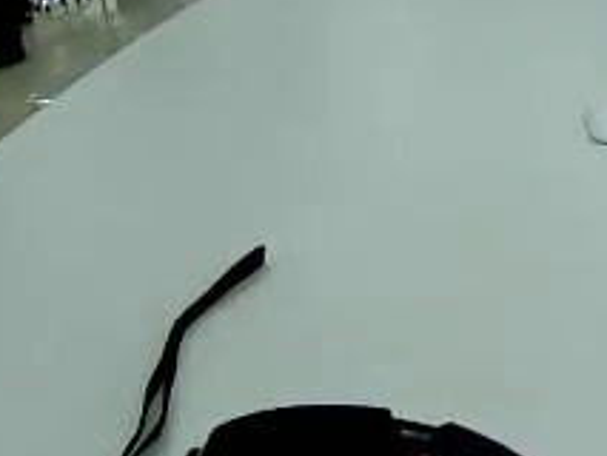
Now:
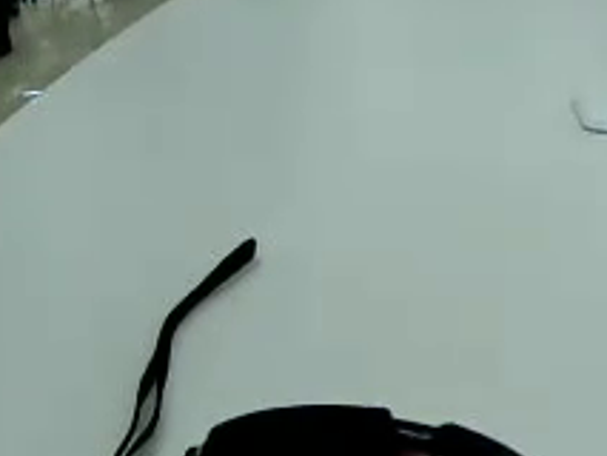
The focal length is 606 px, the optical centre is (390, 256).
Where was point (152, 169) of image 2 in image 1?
[163, 176]
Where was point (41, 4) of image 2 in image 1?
[54, 12]
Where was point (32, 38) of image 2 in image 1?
[46, 46]
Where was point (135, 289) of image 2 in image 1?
[144, 293]
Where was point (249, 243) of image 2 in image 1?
[259, 250]
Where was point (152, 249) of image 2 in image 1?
[162, 254]
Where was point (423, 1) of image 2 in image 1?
[435, 13]
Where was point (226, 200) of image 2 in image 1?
[237, 208]
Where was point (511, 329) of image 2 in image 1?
[518, 337]
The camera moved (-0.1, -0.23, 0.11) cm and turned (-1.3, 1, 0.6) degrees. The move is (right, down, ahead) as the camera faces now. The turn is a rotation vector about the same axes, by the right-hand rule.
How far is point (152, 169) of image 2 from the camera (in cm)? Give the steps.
Match in image 1: (163, 176)
Lens distortion: too large to triangulate
Depth by eye: about 33.6 cm
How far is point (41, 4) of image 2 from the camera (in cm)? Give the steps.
Match in image 1: (54, 12)
Lens distortion: too large to triangulate
Depth by eye: about 405.9 cm
